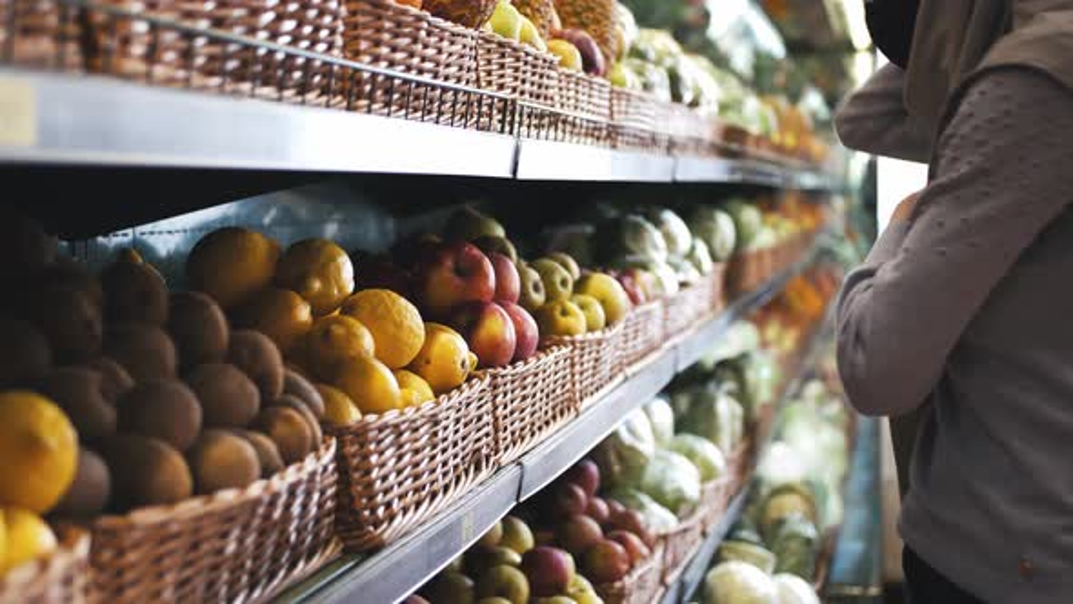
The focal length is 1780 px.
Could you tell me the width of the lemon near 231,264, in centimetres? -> 6.4 cm
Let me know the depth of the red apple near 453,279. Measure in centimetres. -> 178.6 cm
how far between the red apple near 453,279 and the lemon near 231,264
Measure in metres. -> 0.328 m
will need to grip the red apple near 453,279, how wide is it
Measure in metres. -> 0.080 m
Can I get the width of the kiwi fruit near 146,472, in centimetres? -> 4.7 cm
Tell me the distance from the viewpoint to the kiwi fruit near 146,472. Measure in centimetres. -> 113.0 cm
